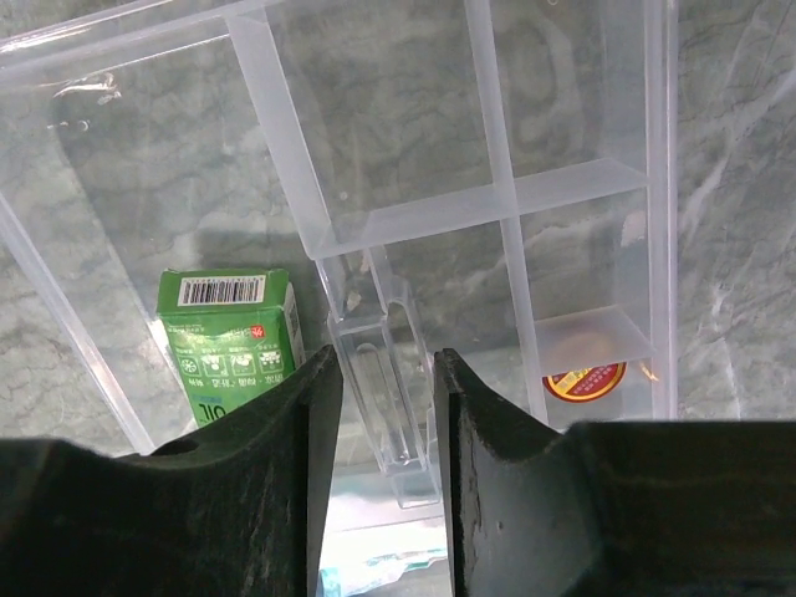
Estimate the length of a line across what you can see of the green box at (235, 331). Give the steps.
Real size ≈ 3.5 cm
Edges: (171, 352), (297, 311)
Apparent size = √((297 - 171)² + (352 - 311)²) = 133 px
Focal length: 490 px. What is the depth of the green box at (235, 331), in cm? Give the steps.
Depth = focal length · real size / apparent size = 490 · 3.5 / 133 = 12.9 cm
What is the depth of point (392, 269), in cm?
14.5
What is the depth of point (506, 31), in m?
0.118
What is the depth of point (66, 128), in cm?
12.9
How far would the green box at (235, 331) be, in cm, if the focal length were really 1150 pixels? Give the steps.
Depth = focal length · real size / apparent size = 1150 · 3.5 / 133 = 30.3 cm
